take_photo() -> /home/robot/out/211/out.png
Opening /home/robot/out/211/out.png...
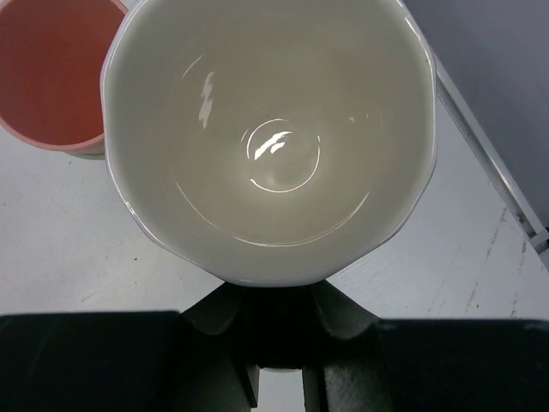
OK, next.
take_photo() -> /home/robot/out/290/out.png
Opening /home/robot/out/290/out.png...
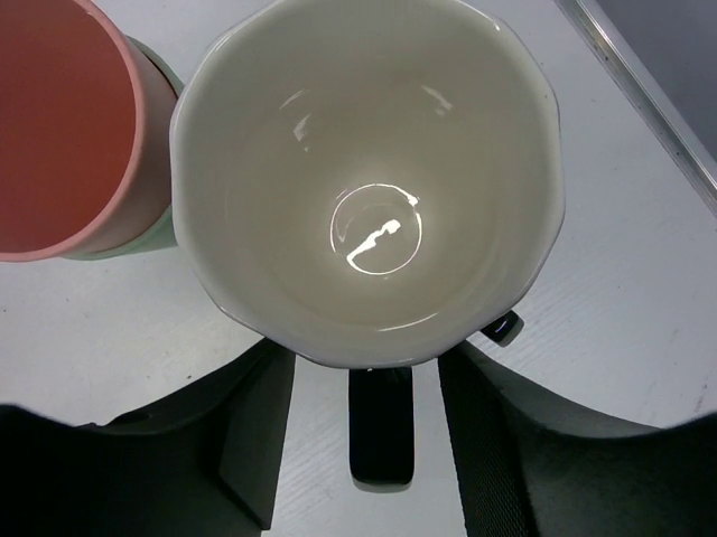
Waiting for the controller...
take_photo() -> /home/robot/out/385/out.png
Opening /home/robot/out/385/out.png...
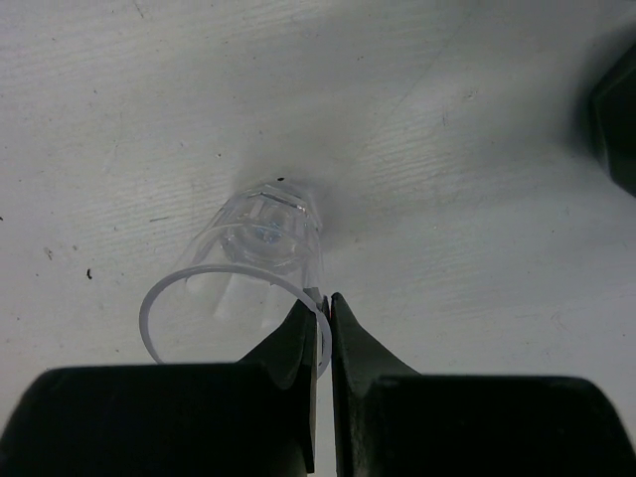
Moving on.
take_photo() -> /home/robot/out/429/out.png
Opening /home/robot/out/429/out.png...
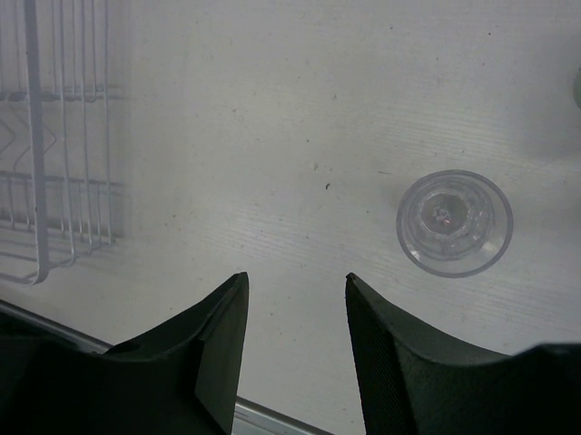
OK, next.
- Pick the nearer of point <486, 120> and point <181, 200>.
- Point <486, 120>.
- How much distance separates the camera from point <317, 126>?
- 13.0 inches.
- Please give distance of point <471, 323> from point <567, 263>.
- 3.5 inches.
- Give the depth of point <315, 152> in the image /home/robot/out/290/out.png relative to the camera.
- 5.0 inches.
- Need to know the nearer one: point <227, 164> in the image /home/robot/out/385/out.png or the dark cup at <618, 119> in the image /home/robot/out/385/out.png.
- The dark cup at <618, 119> in the image /home/robot/out/385/out.png.
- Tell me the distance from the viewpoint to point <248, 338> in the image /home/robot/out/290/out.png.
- 11.5 inches.
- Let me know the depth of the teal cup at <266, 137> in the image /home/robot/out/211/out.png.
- 5.0 inches.
